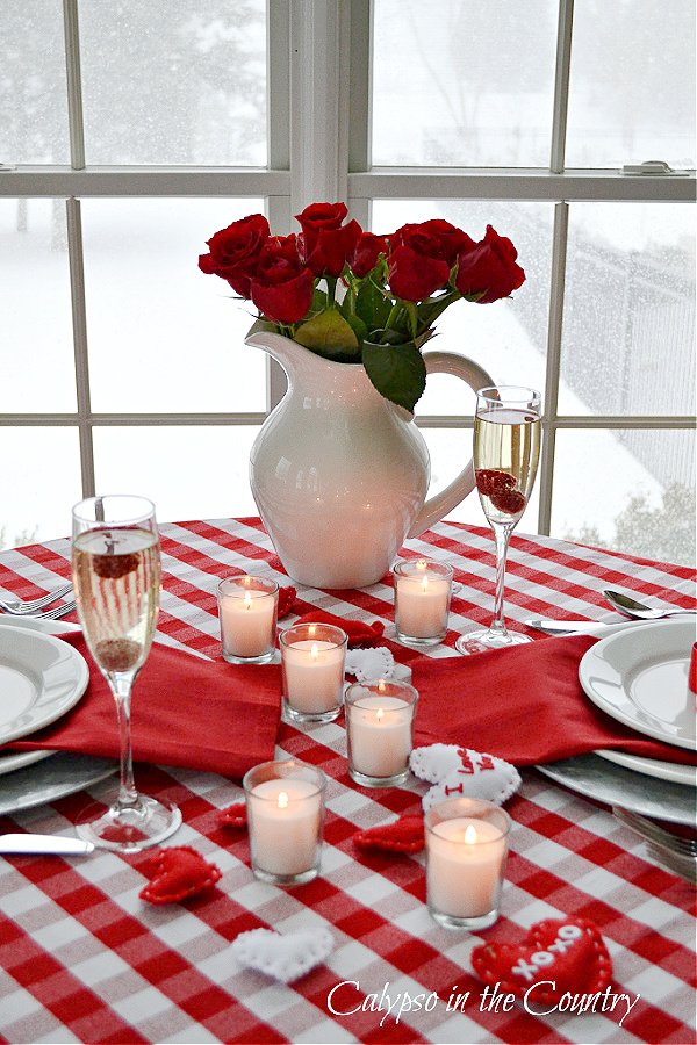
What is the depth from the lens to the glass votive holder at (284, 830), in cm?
82.2
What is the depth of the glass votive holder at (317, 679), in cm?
105.3
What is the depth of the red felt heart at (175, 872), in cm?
81.3
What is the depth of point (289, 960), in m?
0.736
